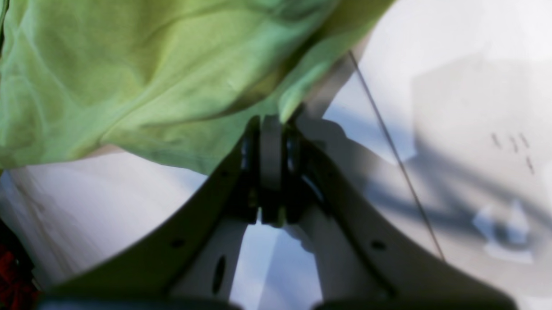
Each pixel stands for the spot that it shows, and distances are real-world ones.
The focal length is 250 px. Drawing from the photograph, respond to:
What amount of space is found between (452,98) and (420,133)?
0.60 inches

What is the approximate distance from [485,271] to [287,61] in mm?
120

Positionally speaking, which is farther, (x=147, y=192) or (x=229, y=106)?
(x=147, y=192)

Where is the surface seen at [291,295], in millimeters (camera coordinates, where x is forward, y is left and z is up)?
(167, -10, -96)

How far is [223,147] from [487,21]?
11.4cm

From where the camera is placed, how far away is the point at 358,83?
0.10 meters

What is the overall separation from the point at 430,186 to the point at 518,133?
0.105ft

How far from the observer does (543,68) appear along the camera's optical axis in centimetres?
6.9

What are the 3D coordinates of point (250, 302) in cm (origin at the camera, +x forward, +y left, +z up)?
(19.4, 2.0, -11.6)

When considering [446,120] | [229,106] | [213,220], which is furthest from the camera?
[229,106]

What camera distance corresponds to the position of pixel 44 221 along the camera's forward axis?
0.38 meters

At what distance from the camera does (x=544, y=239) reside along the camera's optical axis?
0.282 feet

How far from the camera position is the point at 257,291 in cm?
18.4

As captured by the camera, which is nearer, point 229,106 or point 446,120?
point 446,120

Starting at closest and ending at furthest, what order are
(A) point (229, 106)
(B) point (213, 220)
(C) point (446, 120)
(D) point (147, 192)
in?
(B) point (213, 220), (C) point (446, 120), (A) point (229, 106), (D) point (147, 192)

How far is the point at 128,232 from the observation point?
0.25m

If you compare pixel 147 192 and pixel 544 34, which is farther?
pixel 147 192

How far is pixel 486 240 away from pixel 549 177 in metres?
0.03

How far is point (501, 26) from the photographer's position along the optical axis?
71mm

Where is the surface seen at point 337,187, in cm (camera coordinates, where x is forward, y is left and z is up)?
(7.8, -1.9, -1.0)

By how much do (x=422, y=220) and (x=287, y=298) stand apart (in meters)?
0.11

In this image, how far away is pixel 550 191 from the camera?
80 mm

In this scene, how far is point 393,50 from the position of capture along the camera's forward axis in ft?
0.28
